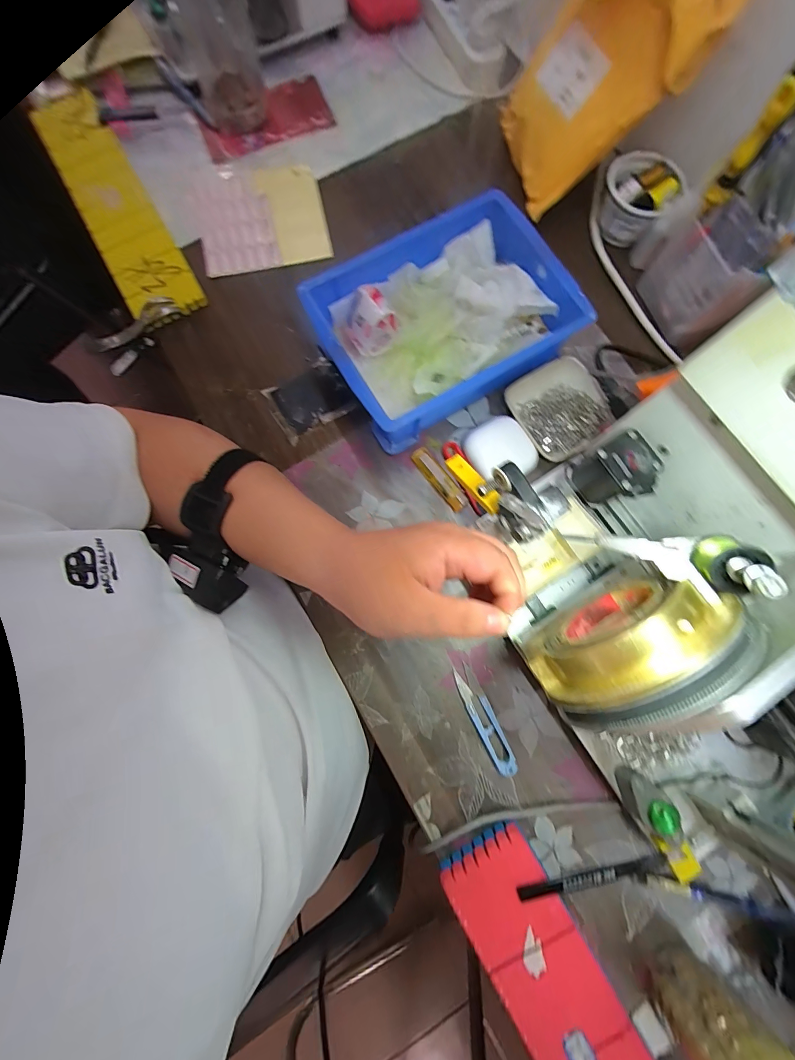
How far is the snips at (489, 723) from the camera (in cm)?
36.0
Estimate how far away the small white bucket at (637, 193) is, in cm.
43.5
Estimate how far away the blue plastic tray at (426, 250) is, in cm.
40.4
